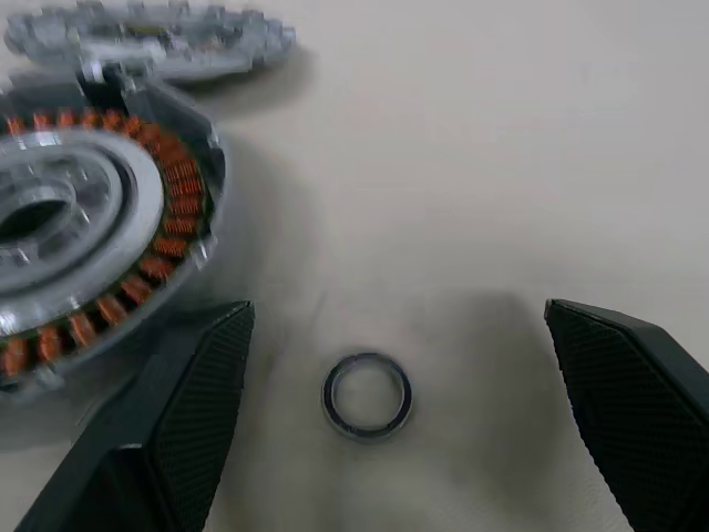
<question>Need depth of the surface at [115, 131] from the camera. Use cm.</question>
<answer>Approx. 12cm.</answer>
<question>Need depth of the surface at [140, 284] from the camera. Use cm.</question>
<answer>Approx. 9cm.</answer>
<question>Need depth of the surface at [63, 205] from the camera. Use cm.</question>
<answer>Approx. 10cm.</answer>
